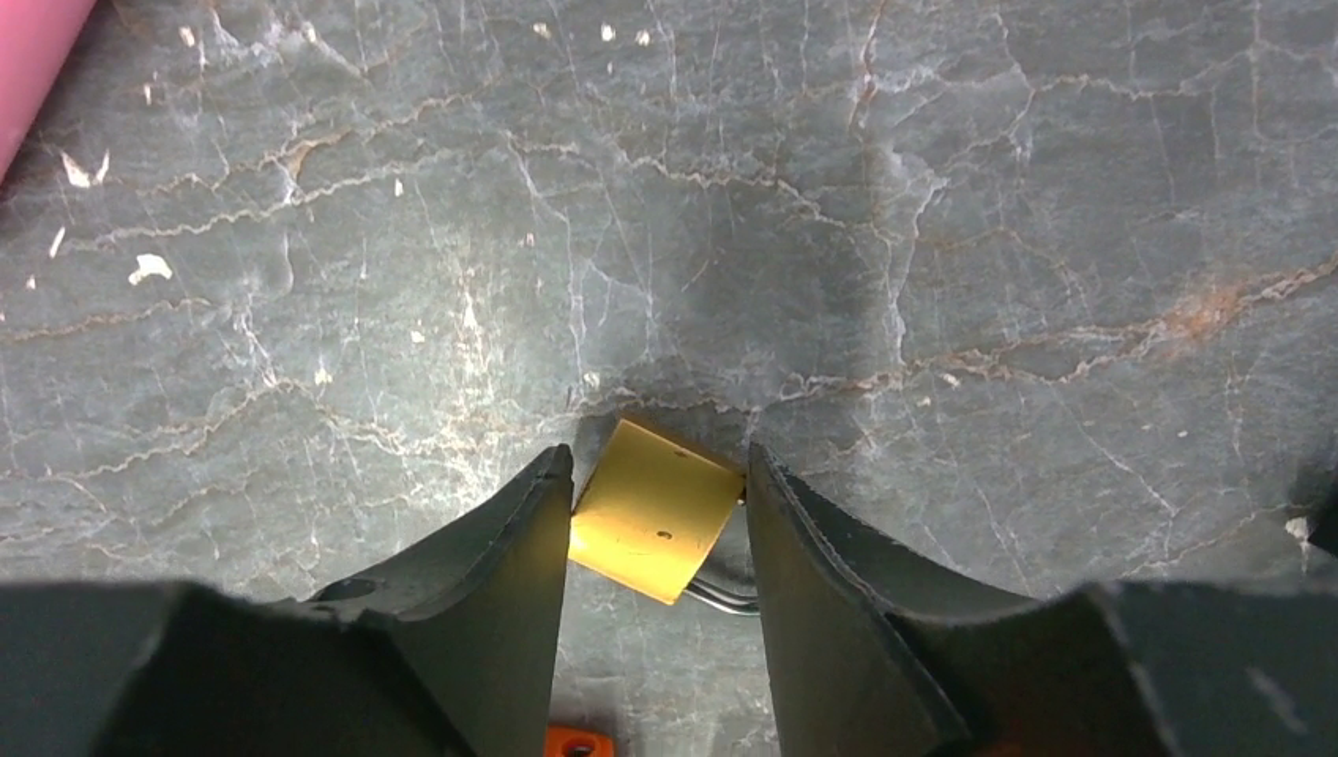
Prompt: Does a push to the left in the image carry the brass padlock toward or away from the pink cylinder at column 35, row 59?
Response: toward

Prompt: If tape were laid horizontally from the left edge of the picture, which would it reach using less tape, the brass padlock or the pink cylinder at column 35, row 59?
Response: the pink cylinder

